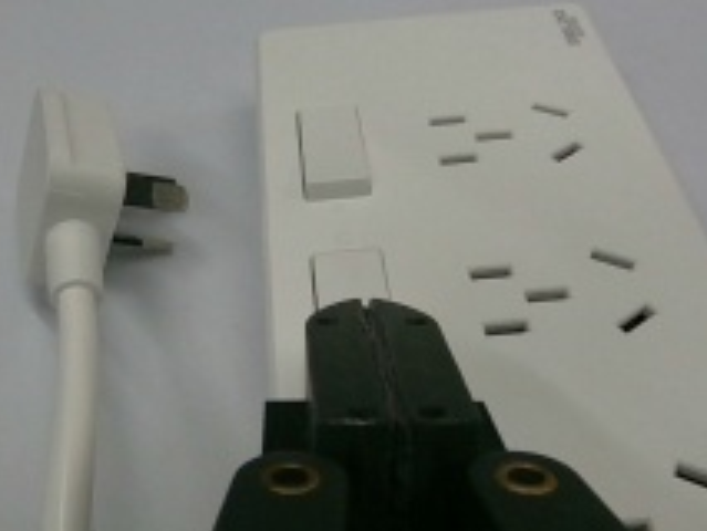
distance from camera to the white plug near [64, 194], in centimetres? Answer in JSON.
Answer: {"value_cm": 14.3}
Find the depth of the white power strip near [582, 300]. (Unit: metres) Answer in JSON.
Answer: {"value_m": 0.133}
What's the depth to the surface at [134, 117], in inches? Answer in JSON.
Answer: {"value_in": 8.1}
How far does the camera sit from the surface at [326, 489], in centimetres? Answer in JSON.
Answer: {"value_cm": 6.8}
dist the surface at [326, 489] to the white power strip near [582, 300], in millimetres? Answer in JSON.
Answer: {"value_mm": 80}
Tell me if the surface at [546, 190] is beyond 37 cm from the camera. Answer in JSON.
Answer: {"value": false}
